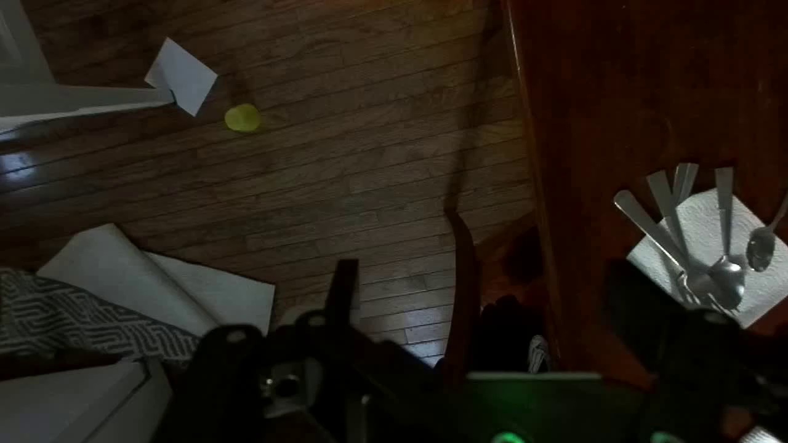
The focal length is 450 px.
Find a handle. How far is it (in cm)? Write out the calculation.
Pixel: (625, 200)
Edge pixels: (617, 192), (686, 271)
Apparent size = √((686 − 617)² + (271 − 192)²) = 105 px
Physical size ≈ 12.3 cm
Depth = focal length × physical size ÷ apparent size = 450 × 12.3 ÷ 105 = 52.7 cm
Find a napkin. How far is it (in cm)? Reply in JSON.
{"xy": [699, 214], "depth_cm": 49.1}
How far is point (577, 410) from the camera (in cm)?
8.7
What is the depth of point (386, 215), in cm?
130.3
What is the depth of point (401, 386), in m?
0.085
